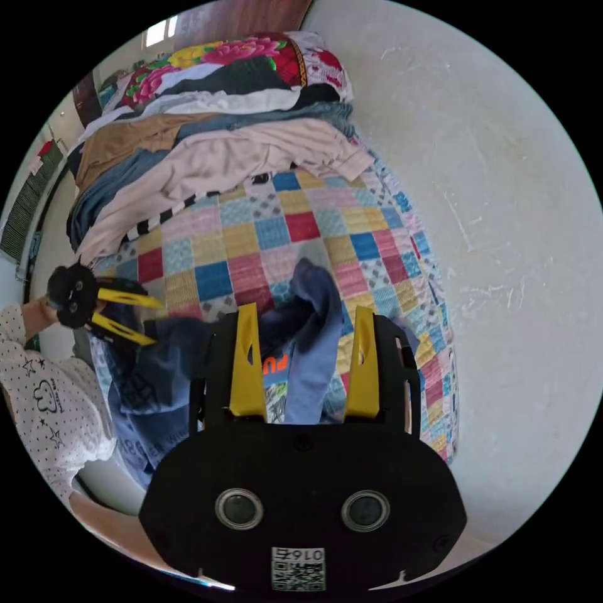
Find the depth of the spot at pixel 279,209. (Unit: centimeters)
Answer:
33.8
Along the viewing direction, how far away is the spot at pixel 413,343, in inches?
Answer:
13.2
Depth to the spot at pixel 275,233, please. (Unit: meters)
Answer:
0.330
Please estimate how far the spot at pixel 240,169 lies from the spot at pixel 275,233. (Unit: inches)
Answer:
6.6
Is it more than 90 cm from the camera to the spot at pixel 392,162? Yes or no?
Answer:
No.
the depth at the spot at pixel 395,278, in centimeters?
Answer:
37.1
